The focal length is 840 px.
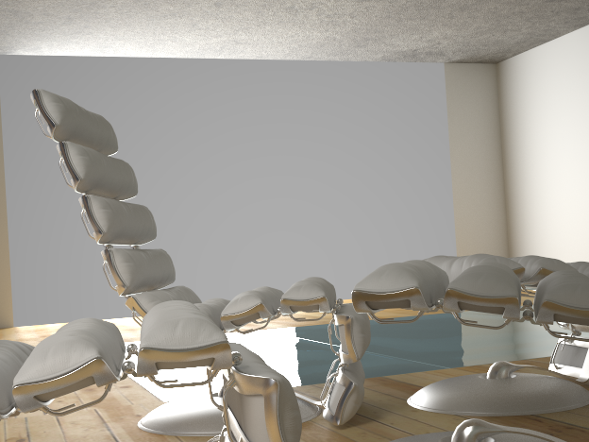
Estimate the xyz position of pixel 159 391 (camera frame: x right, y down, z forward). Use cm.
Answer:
(-50, 63, 306)

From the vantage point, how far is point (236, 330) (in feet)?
7.61

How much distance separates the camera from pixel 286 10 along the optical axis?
22.3 ft

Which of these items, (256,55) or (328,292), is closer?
(328,292)

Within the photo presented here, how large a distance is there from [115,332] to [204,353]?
1.53ft

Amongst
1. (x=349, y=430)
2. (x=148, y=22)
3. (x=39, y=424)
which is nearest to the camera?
(x=349, y=430)

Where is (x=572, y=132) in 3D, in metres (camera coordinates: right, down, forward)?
(2.69, -0.85, 8.16)

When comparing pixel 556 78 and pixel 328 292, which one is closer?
pixel 328 292

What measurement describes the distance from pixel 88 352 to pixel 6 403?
173 millimetres

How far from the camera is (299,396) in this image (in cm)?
247

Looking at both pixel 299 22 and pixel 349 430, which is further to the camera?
pixel 299 22

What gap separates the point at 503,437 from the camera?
1.72m

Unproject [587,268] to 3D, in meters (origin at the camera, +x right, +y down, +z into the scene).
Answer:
(0.82, 0.13, 2.35)

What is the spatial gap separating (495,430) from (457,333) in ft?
9.31

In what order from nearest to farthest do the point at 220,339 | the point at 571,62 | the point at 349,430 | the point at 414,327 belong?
1. the point at 220,339
2. the point at 349,430
3. the point at 414,327
4. the point at 571,62

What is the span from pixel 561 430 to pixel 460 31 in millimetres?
6276

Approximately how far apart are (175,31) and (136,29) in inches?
13.1

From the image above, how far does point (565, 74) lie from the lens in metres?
8.22

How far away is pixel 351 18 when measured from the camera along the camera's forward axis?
7141mm

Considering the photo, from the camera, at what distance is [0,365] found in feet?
4.09

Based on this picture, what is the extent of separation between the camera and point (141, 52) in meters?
7.79

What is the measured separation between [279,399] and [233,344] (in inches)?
20.0

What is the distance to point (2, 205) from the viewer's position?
7.45m
